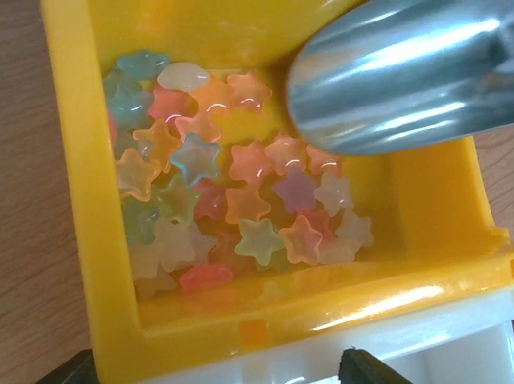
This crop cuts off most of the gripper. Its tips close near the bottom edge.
Report fingertip-to-yellow bin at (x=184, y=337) range.
0.018 m.
How do I reposition the tool tip sideways and up or down so it's aimed at the scoop?
[A] left by 0.070 m, down by 0.067 m
[B] right by 0.070 m, down by 0.067 m
[C] left by 0.070 m, up by 0.067 m
[D] right by 0.070 m, up by 0.067 m
D
How much approach distance remains between the fingertips and the scoop?
[A] 0.147 m
[B] 0.090 m
[C] 0.241 m
[D] 0.396 m
B
